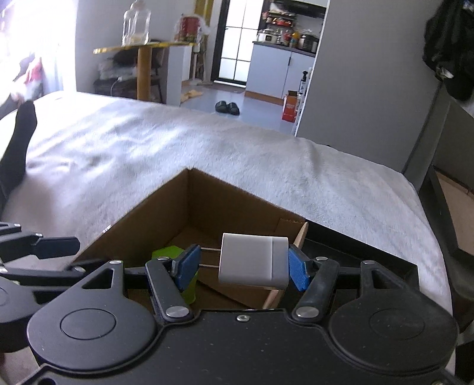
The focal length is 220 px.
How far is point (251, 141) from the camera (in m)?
0.556
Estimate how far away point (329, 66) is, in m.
1.128
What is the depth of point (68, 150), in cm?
41.3
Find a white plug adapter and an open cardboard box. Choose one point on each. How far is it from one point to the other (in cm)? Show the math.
White plug adapter: pixel (254, 263), depth ≈ 11.9 cm
Open cardboard box: pixel (189, 195), depth ≈ 25.8 cm
Gap in the image plane ≈ 7.9 cm
Depth gap = 25.8 - 11.9 = 13.9 cm
Total distance = √(gap in the image plane² + depth gap²) = √(7.9² + 13.9²) = 16.0 cm
